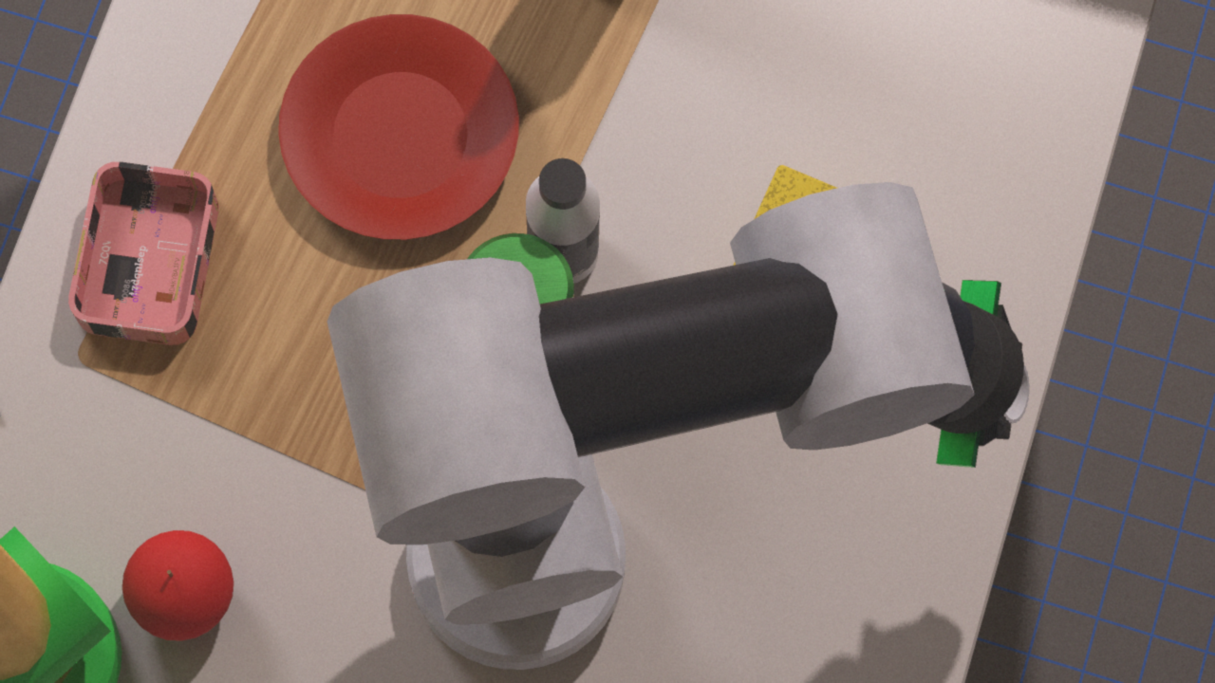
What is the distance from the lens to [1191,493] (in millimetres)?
2851

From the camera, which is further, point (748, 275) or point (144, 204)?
point (144, 204)

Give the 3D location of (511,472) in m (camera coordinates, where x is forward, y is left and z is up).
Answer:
(1.399, 0.047, -0.065)

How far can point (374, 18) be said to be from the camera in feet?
6.42

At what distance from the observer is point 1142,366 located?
288.7 cm

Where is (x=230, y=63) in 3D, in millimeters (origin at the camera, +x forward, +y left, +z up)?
(1970, 261, 193)

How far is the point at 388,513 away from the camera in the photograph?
141.5 cm

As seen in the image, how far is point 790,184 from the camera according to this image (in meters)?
1.92

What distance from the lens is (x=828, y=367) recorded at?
1.52m

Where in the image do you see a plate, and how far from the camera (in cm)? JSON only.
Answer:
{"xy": [399, 126], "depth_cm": 195.4}

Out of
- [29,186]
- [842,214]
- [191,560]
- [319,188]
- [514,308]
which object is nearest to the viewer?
[514,308]

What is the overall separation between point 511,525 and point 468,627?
0.35 meters

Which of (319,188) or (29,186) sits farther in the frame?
(29,186)

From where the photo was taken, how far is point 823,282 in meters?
1.53

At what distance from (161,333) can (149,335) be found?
0.01 m

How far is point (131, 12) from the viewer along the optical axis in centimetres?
198.1

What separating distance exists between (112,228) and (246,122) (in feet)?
0.38

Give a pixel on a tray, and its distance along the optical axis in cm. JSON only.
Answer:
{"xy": [143, 253], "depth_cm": 192.8}

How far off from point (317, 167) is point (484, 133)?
0.12m
